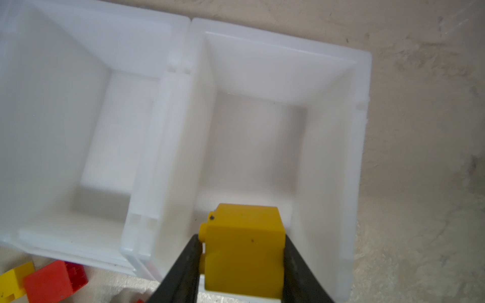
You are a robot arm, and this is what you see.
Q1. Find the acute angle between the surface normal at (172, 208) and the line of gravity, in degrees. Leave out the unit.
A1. 90

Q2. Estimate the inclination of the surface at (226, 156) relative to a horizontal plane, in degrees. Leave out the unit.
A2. 1

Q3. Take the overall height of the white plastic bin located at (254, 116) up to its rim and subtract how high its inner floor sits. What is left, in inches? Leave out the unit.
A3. 3.0

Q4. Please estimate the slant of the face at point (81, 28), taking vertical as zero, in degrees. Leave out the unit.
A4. 4

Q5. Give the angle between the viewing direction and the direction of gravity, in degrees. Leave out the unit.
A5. 7

